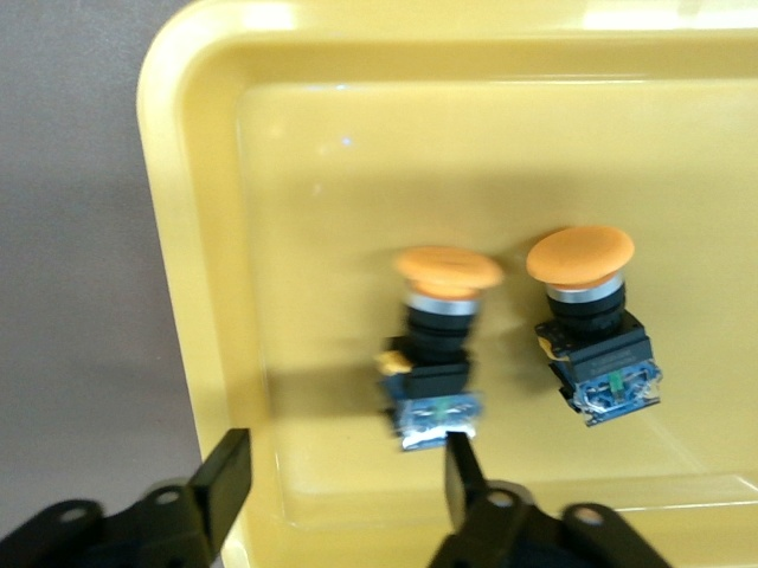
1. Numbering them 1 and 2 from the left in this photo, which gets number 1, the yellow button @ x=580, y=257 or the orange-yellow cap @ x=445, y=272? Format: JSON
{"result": "the orange-yellow cap"}
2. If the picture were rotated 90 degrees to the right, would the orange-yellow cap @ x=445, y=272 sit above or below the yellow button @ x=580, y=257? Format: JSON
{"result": "above"}
